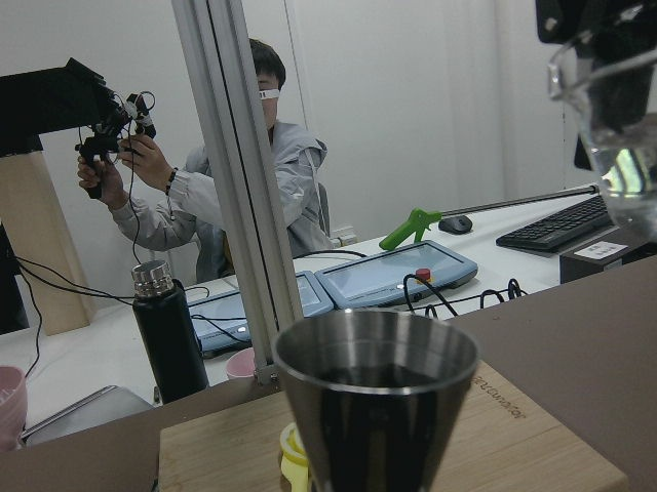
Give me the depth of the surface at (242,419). 47.1 cm
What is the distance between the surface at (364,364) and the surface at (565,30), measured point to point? 14.0 cm
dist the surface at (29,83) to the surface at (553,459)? 106.2 cm
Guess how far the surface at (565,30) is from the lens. 16.4 cm
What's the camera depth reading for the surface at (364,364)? 18.6 cm
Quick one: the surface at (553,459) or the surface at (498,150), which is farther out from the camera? The surface at (498,150)
